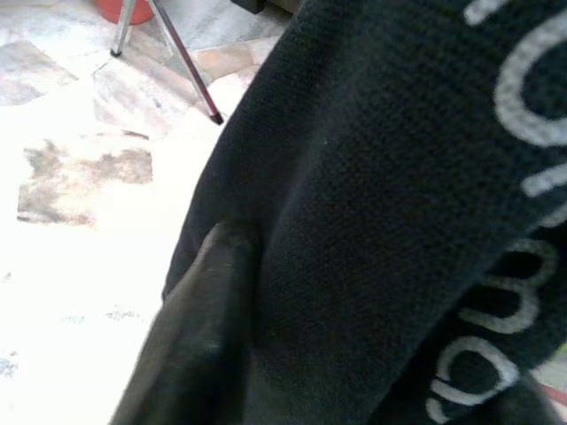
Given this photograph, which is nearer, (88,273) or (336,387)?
(336,387)

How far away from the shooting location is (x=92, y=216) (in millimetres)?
839

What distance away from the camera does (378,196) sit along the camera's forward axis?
55 mm

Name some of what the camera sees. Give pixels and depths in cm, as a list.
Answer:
- cloth [380,176]: 5.5 cm

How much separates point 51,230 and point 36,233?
3.2cm

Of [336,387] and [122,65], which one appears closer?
[336,387]

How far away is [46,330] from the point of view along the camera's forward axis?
71.0 cm

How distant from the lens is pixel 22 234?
0.799 m

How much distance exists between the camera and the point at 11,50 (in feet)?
3.457

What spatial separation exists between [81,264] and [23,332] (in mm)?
163

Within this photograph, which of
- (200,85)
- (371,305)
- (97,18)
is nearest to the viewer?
(371,305)

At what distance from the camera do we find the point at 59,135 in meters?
0.933

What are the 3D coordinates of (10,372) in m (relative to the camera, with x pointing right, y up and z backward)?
(-0.525, -0.305, -0.668)

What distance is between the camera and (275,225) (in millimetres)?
81

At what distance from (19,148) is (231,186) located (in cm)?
105.8

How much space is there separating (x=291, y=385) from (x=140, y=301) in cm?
77.0

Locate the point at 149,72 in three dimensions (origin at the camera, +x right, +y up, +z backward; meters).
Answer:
(-0.422, 0.427, -1.079)

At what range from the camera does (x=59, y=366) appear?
683 mm
